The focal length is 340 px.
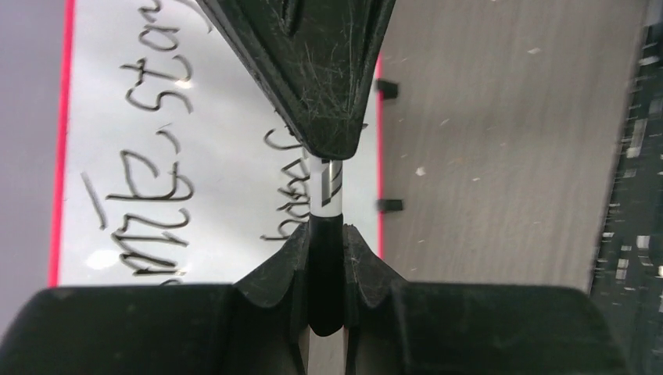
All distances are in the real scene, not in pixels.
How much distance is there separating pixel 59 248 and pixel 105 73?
0.134m

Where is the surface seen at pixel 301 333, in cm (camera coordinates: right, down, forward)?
(-0.7, 3.6, 8.4)

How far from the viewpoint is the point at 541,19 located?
0.380 metres

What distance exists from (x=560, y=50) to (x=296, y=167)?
32.1 centimetres

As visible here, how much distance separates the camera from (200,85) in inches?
11.55

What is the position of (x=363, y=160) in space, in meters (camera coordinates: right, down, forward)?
(0.036, -0.033, 0.383)

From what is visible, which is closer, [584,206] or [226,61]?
[226,61]

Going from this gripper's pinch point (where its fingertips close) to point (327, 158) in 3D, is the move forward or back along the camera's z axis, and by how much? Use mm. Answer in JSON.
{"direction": "back", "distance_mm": 59}

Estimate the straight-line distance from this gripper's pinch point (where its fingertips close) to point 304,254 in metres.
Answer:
0.045

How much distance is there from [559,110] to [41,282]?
78.2 centimetres

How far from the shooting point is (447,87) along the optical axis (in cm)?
40.4

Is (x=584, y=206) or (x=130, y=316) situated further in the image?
(x=584, y=206)

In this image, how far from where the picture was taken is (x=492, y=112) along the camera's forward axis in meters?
0.387

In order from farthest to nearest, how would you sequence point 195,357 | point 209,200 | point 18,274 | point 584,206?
point 18,274 > point 584,206 > point 209,200 > point 195,357

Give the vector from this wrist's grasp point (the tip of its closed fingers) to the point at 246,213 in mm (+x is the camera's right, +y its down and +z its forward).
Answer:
(-75, 4, 160)

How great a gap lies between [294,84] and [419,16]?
0.407 meters

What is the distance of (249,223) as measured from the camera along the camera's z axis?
0.310 m

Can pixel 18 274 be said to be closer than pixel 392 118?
No

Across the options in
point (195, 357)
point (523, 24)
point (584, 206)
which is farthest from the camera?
point (523, 24)

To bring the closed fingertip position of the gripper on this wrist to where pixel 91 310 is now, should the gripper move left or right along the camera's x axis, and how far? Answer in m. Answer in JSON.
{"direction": "left", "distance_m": 0.021}

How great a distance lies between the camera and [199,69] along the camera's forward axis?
0.294m

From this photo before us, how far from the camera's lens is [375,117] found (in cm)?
39.7

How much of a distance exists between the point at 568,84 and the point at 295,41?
403 mm

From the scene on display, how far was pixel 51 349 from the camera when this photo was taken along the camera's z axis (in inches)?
1.19

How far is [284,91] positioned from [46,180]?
619 millimetres

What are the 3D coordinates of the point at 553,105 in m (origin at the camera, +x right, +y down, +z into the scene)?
(0.245, -0.093, 0.370)

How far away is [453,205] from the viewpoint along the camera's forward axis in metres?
0.392
